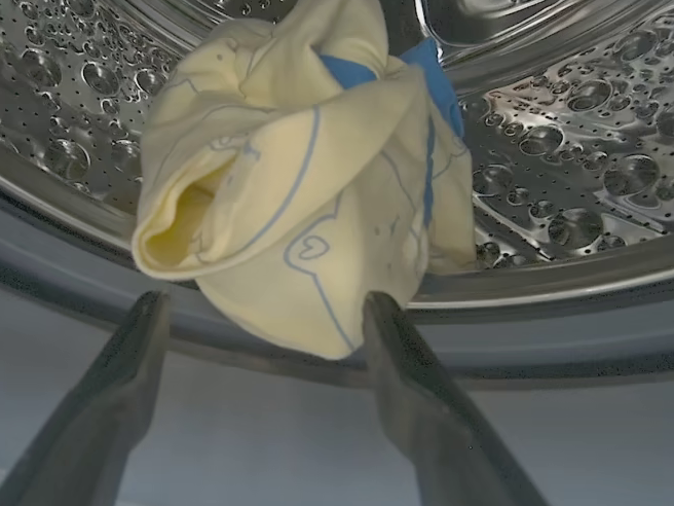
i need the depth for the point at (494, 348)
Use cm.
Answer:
16.4
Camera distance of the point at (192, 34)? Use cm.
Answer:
36.4
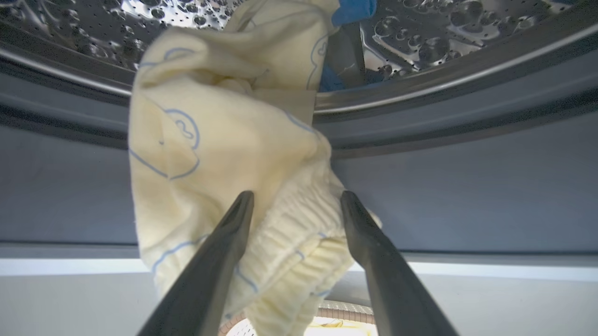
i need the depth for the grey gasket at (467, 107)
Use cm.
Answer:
11.1
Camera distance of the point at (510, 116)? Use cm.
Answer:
10.0
